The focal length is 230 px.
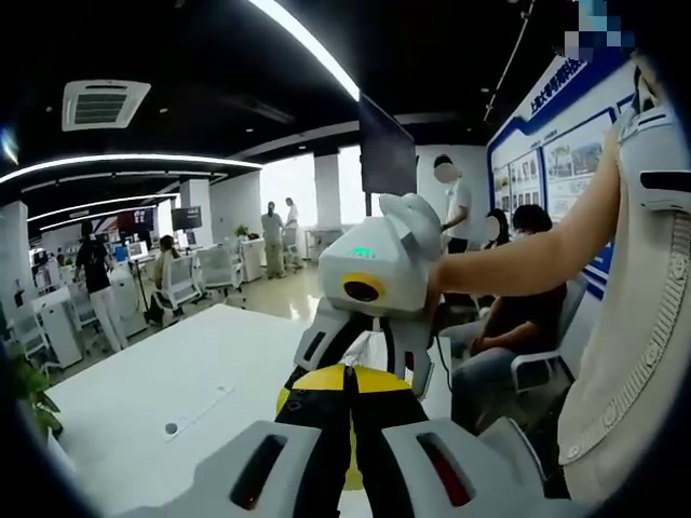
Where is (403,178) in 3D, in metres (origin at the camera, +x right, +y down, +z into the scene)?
(0.241, -0.366, 0.977)

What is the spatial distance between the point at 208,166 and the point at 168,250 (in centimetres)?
407.0

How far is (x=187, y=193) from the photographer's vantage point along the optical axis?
506.0cm

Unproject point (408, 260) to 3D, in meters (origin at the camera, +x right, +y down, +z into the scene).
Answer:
(0.035, 0.001, 0.135)

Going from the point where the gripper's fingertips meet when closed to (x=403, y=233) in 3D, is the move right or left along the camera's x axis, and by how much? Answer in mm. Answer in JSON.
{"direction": "right", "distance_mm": 36}

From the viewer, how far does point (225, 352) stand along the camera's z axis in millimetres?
691

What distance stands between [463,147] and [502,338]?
431.7 cm

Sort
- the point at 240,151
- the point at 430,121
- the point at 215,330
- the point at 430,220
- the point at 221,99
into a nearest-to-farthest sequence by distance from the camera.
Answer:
the point at 430,220
the point at 215,330
the point at 221,99
the point at 430,121
the point at 240,151

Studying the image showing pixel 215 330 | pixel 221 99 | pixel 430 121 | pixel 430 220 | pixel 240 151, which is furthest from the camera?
pixel 240 151

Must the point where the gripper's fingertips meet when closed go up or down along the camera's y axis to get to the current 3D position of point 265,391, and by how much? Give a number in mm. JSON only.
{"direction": "down", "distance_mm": 314}

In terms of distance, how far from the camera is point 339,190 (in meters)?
5.016

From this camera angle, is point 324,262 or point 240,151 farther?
point 240,151

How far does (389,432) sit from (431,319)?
0.126 metres

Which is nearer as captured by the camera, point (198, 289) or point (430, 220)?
point (430, 220)

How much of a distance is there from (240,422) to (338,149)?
5337mm

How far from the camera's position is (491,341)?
0.929 meters

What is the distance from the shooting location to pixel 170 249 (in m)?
2.052

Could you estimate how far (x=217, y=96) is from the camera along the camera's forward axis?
2.046 m

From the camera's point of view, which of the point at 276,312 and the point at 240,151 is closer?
the point at 276,312

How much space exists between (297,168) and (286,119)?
6.281 feet

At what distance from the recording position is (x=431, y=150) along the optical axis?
162.31 inches

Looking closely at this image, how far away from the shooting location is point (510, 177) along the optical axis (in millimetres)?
2591

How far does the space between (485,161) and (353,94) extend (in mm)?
3179

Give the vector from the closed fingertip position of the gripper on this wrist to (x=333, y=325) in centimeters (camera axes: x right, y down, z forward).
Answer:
(-1.1, 0.2, 5.2)

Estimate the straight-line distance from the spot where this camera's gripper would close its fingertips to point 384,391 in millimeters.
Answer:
47

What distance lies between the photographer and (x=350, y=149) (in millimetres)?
4787

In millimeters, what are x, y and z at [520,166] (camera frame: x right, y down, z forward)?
(2178, -1178, 2133)
